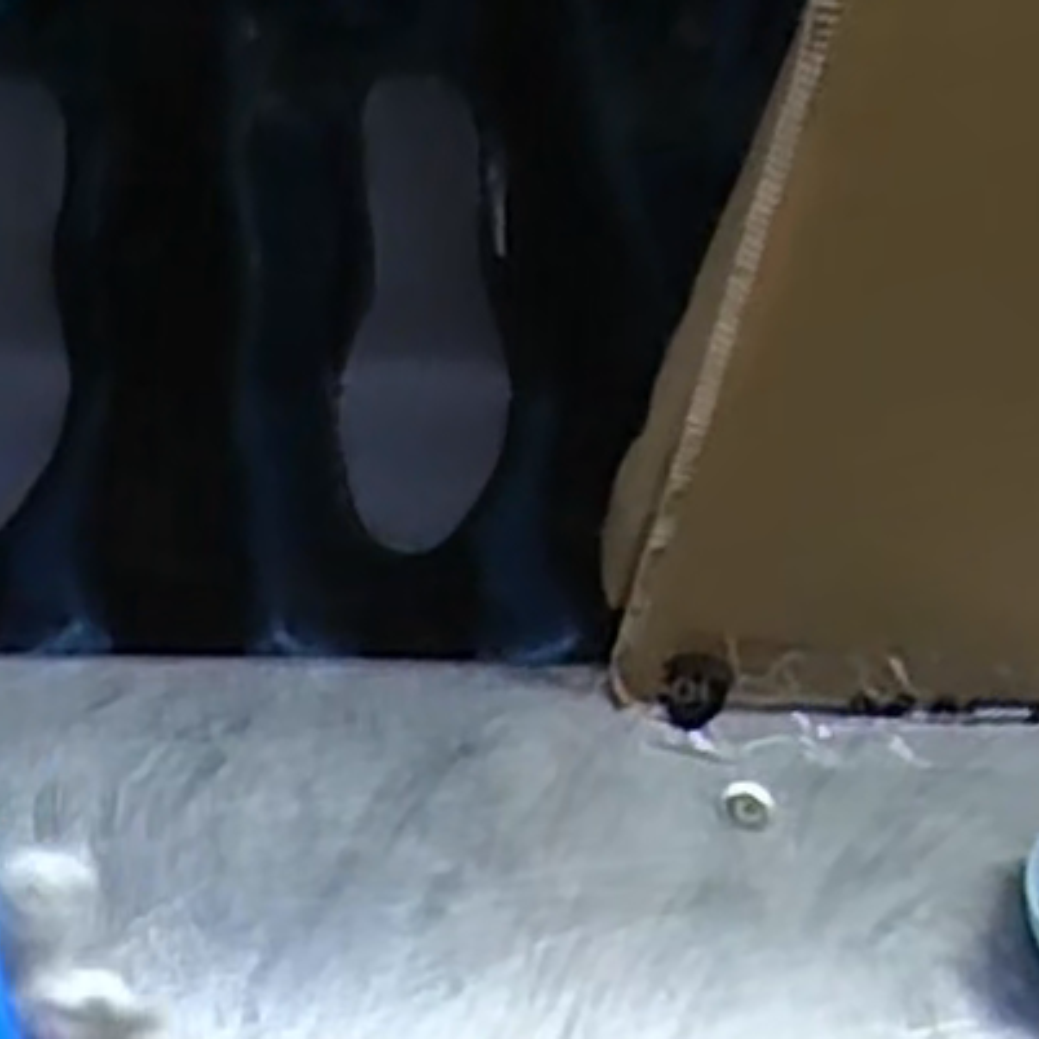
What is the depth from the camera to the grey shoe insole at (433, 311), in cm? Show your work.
Edge pixels: (421, 75), (421, 551)
Actual size across the line of sight: about 20.7 cm
Size in the image = 551 - 75 = 476 px
Focal length: about 1860 px
Depth = focal length * actual size / size in the image = 1860 * 20.7 / 476 = 80.9 cm
